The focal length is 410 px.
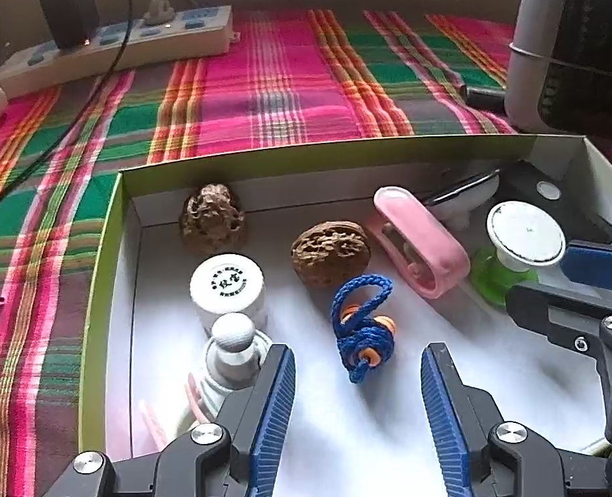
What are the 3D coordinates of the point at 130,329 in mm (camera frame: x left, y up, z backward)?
(69, -31, -147)

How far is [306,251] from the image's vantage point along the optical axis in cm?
15.0

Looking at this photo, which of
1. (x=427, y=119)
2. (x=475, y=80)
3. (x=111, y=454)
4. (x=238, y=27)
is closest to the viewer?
(x=111, y=454)

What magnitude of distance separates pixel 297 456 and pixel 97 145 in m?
0.220

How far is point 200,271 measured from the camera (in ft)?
0.472

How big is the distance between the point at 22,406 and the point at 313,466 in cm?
11.8

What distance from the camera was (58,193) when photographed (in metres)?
0.206

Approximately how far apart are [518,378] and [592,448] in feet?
0.136

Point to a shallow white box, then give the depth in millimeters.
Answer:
[119, 265], 147 millimeters

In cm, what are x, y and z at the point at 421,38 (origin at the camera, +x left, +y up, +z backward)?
(-11.1, 21.4, -36.2)

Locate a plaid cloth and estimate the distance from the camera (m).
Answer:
(291, 92), 0.270 m

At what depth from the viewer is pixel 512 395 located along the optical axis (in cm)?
13.0

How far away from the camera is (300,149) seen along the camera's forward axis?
0.553ft

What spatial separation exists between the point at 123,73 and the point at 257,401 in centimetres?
32.2

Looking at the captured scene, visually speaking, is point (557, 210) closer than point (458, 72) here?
Yes

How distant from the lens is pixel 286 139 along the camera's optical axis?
0.758ft

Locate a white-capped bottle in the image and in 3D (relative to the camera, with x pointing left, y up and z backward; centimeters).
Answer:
(228,288), at (2.7, -1.4, -14.0)

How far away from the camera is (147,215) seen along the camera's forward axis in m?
0.178

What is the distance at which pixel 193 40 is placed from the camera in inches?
12.11

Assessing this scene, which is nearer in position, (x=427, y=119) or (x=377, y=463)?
(x=377, y=463)
